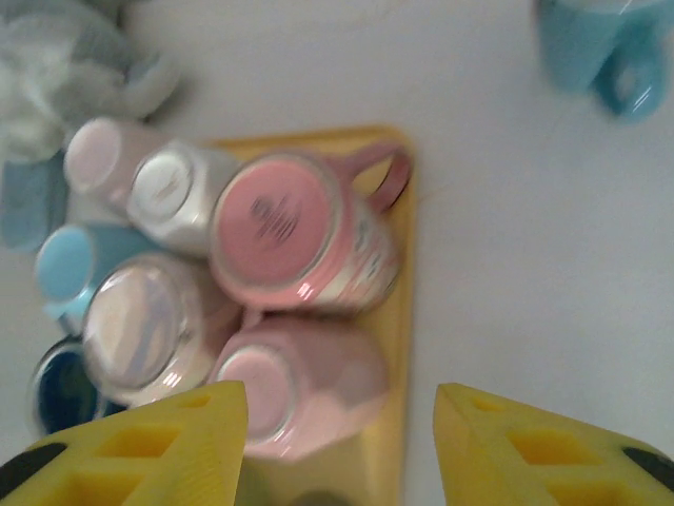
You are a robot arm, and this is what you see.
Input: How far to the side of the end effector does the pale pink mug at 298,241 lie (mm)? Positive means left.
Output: +21
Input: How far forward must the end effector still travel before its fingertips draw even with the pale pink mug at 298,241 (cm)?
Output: 11.9
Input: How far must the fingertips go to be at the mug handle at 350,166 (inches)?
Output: 6.2
